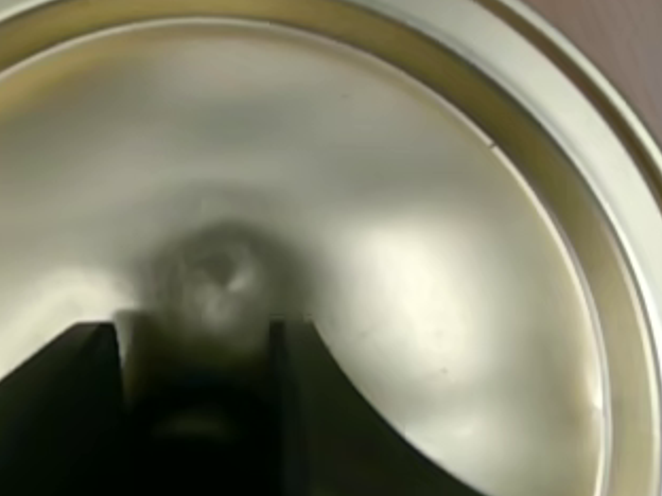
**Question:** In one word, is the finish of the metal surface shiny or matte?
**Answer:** Shiny

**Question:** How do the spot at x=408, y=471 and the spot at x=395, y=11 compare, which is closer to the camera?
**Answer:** the spot at x=408, y=471

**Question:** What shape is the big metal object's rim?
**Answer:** Round

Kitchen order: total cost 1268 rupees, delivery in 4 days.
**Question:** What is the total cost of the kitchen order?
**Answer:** 1268 rupees

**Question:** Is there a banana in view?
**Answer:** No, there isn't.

